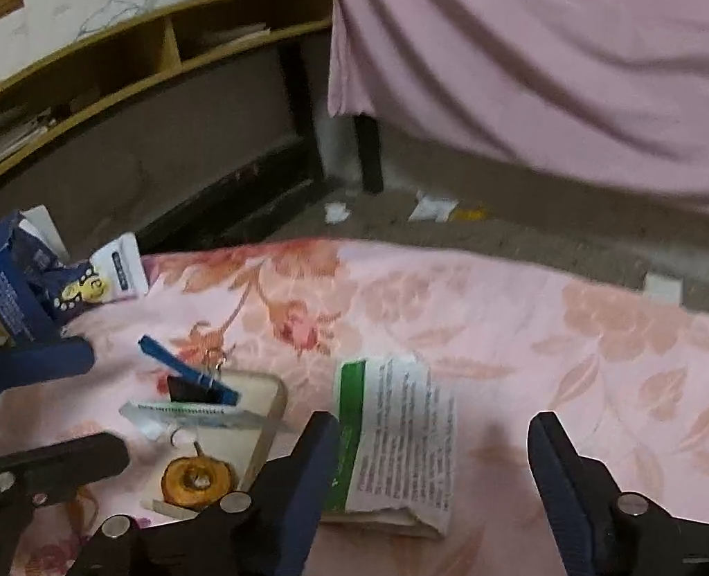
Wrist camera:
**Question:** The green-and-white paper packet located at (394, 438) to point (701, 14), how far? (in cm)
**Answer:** My estimate is 85.8 cm.

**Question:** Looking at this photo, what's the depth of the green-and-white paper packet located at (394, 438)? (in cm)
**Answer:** The green-and-white paper packet located at (394, 438) sits about 15.3 cm away.

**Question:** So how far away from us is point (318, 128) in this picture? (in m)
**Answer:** About 1.388 m from the camera.

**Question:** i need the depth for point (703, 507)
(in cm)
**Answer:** Roughly 8.9 cm from the viewpoint.

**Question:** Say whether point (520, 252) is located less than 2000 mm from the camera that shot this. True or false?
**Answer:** true

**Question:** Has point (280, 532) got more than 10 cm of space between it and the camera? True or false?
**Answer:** false

